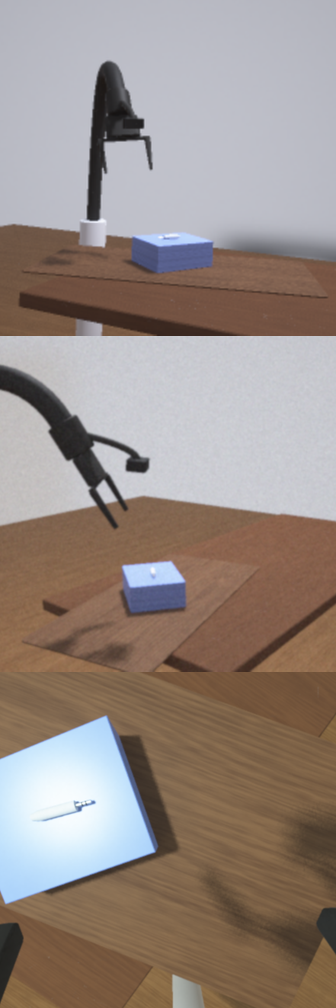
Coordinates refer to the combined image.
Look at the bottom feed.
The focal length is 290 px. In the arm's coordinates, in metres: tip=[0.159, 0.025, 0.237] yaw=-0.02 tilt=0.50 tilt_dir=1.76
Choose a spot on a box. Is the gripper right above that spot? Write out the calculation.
Box: at (66, 836)
Spot straight below the gripper: (170, 853)
Offset right in the image ≈ -0.089 m
Offset up in the image ≈ 0.023 m
Image right, in the arm's axes = (cos(yaw), sin(yaw)) = (cos(-0.02), sin(-0.02)) = (1.000, -0.020)
Image up, in the arm's axes = (-sin(yaw), cos(yaw)) = (0.020, 1.000)
Move = offset right * image right + offset up * image up = -0.089 * (1.000, -0.020) + 0.023 * (0.020, 1.000) = (-0.089, 0.025) m
Goal = tip + move = (0.159, 0.025) + (-0.089, 0.025) = (0.070, 0.050) m
Distance to move = sqrt((-0.089)^2 + 0.025^2) = 0.092 m
Lined up (within 0.02 m)? 0.092 >= 0.02, so no
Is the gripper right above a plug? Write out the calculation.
Plug: at (57, 810)
Spot straight below the gripper: (170, 853)
Offset right in the image ≈ -0.092 m
Offset up in the image ≈ 0.046 m
Image right, in the arm's axes = (cos(yaw), sin(yaw)) = (cos(-0.02), sin(-0.02)) = (1.000, -0.020)
Image up, in the arm's axes = (-sin(yaw), cos(yaw)) = (0.020, 1.000)
Move = offset right * image right + offset up * image up = -0.092 * (1.000, -0.020) + 0.046 * (0.020, 1.000) = (-0.091, 0.048) m
Goal = tip + move = (0.159, 0.025) + (-0.091, 0.048) = (0.068, 0.073) m
Distance to move = sqrt((-0.091)^2 + 0.048^2) = 0.103 m
Lined up (within 0.02 m)? 0.103 >= 0.02, so no
